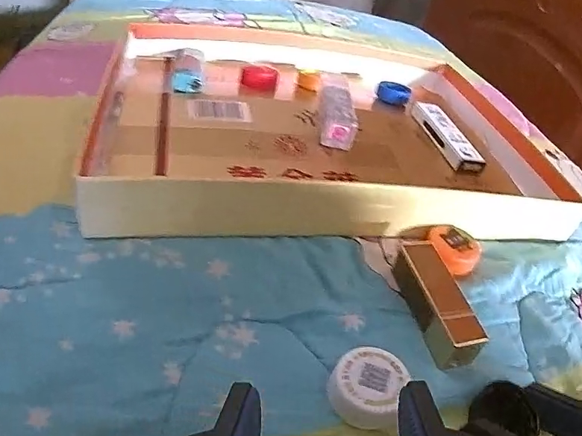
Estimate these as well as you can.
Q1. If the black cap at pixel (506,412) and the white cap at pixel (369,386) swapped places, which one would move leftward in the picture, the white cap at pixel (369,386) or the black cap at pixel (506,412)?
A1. the black cap

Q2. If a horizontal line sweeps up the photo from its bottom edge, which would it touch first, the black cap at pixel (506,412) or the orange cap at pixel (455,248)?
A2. the black cap

